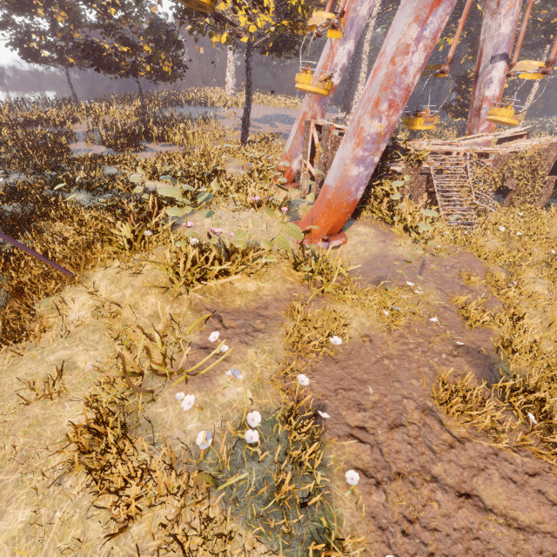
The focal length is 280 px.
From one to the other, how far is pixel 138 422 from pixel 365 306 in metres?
5.56

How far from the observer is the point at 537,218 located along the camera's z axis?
1464cm

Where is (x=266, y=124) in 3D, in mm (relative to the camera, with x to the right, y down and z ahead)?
(-1429, -18790, 33875)

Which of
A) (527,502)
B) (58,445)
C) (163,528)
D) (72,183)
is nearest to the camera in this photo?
(163,528)

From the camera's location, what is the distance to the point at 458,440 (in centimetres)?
480

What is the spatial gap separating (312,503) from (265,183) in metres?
17.2

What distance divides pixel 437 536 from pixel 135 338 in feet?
20.4

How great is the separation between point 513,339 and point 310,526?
613 centimetres

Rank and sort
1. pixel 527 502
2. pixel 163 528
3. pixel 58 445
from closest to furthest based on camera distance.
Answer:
pixel 163 528 < pixel 527 502 < pixel 58 445

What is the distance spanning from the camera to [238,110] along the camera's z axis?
133 feet

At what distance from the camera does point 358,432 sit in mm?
4840

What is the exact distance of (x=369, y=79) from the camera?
33.1 feet

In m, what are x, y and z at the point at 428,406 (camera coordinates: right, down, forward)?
(2.85, 2.43, 5.28)

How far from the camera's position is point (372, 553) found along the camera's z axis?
349cm

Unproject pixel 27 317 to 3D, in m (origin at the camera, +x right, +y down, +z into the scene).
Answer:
(-6.54, 1.01, 7.25)

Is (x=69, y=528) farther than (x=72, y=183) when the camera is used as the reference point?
No

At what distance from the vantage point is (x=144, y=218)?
35.2 ft

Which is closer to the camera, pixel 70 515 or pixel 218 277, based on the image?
pixel 70 515

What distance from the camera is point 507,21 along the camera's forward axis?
15242 mm

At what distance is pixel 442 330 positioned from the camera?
712 cm

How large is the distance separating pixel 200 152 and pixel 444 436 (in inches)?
882

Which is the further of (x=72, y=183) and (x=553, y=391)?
(x=72, y=183)

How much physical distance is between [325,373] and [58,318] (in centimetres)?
682
